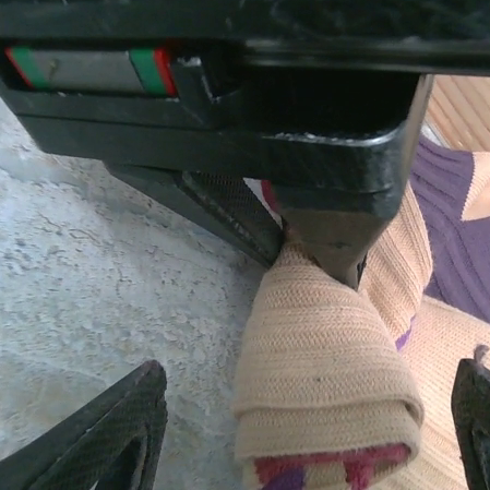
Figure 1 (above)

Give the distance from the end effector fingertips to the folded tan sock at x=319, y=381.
0.004 m
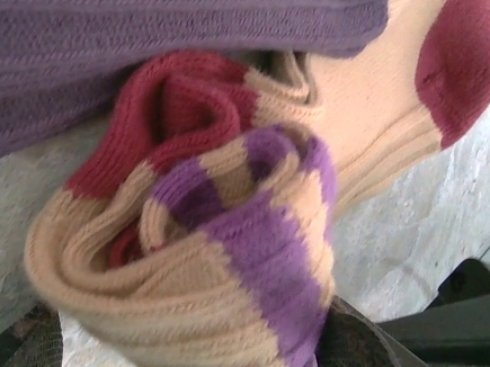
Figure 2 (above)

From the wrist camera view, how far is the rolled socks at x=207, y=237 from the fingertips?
0.033 m
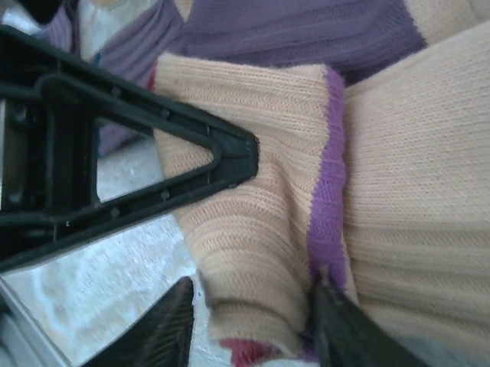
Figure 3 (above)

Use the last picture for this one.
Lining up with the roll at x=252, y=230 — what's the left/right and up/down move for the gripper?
left: 0.001 m, up: 0.024 m
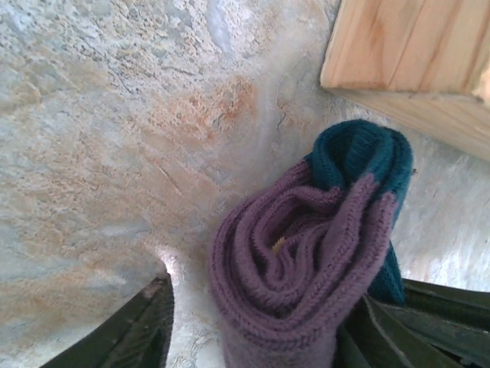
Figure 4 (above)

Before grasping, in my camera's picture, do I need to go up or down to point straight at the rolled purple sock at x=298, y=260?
up
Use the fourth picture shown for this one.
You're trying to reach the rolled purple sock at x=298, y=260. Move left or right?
right
